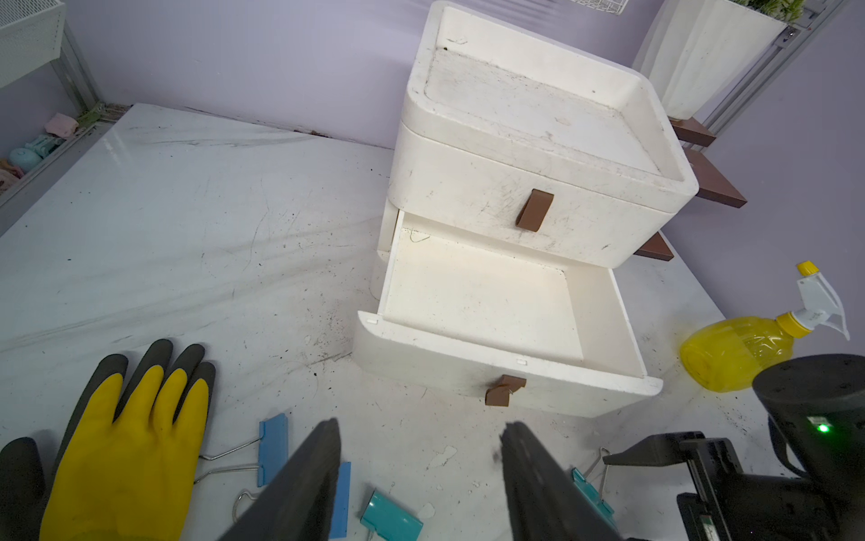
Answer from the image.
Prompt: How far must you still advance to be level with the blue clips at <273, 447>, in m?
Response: I'd say 0.118m.

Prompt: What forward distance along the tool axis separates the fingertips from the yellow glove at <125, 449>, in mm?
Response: Around 94mm to go.

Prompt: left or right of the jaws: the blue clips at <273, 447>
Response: That's left.

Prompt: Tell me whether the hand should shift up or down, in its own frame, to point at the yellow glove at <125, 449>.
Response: You'd move down.

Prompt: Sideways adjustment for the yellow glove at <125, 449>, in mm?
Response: It comes to 243mm left.

